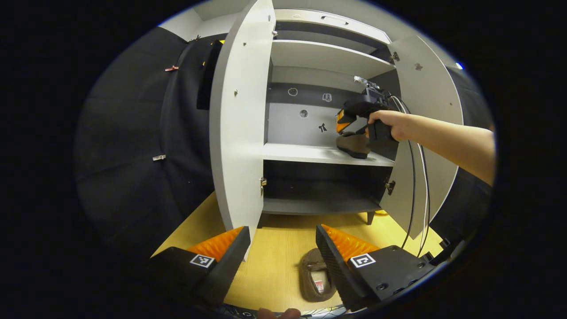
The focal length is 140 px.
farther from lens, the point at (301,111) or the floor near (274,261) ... The point at (301,111).
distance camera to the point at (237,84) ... 15.3 centimeters.
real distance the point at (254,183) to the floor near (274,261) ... 29.8 centimeters.
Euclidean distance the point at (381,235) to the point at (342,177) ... 38.7 centimeters.
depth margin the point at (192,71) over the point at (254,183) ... 29.4 centimeters.
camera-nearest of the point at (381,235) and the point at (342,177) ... The point at (381,235).
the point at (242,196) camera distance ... 23.1 centimeters.
